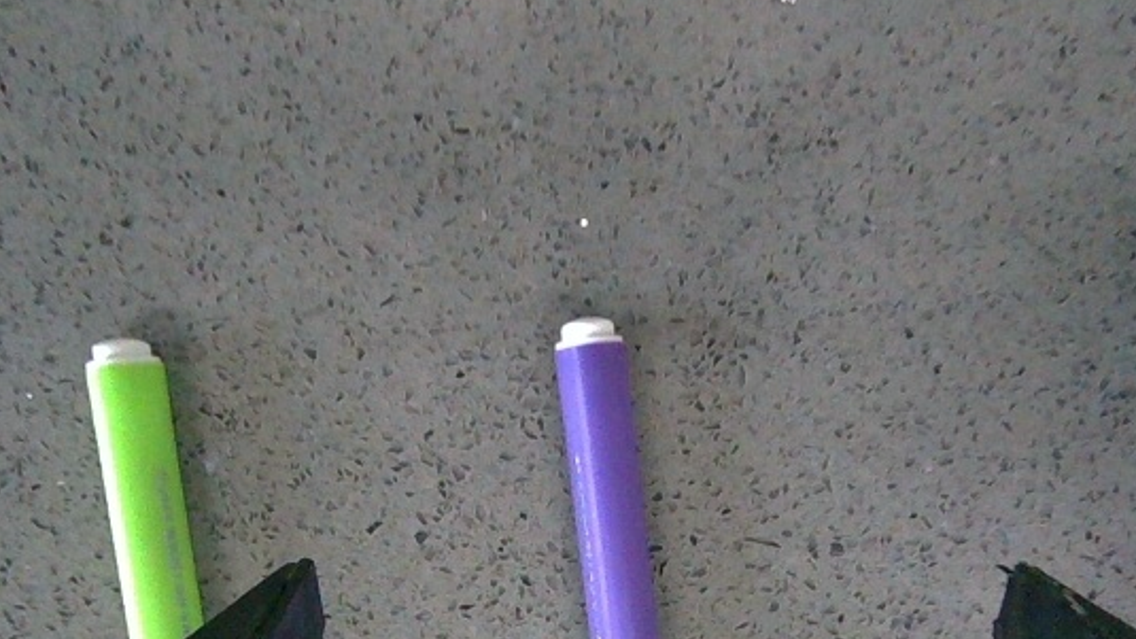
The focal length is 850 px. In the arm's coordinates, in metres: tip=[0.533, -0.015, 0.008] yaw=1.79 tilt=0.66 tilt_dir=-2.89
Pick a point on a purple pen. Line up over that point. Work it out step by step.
Purple pen: pixel (591, 353)
Going straight down, the gripper lands at: (617, 570)
Error right in the picture ≈ -0.006 m
Error up in the picture ≈ 0.045 m
Picture right, in the arm's axes = (cos(yaw), sin(yaw)) = (cos(1.79), sin(1.79)) = (-0.217, 0.976)
Picture up, in the arm's axes = (-sin(yaw), cos(yaw)) = (-0.976, -0.217)
Move = error right × picture right + error up × picture up = -0.006 × (-0.217, 0.976) + 0.045 × (-0.976, -0.217) = (-0.043, -0.016) m
Target = tip + move = (0.533, -0.015) + (-0.043, -0.016) = (0.490, -0.031) m
Distance to move = √((-0.043)² + (-0.016)²) = 0.046 m
Lined up before moving (within 0.02 m)? 0.046 ≥ 0.02, so no
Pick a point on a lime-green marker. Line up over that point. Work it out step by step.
Lime-green marker: pixel (130, 387)
Going straight down, the gripper lands at: (617, 570)
Error right in the picture ≈ -0.105 m
Error up in the picture ≈ 0.037 m
Picture right, in the arm's axes = (cos(yaw), sin(yaw)) = (cos(1.79), sin(1.79)) = (-0.217, 0.976)
Picture up, in the arm's axes = (-sin(yaw), cos(yaw)) = (-0.976, -0.217)
Move = error right × picture right + error up × picture up = -0.105 × (-0.217, 0.976) + 0.037 × (-0.976, -0.217) = (-0.013, -0.111) m
Target = tip + move = (0.533, -0.015) + (-0.013, -0.111) = (0.520, -0.126) m
Distance to move = √((-0.013)² + (-0.111)²) = 0.112 m
Lined up before moving (within 0.02 m)? 0.112 ≥ 0.02, so no
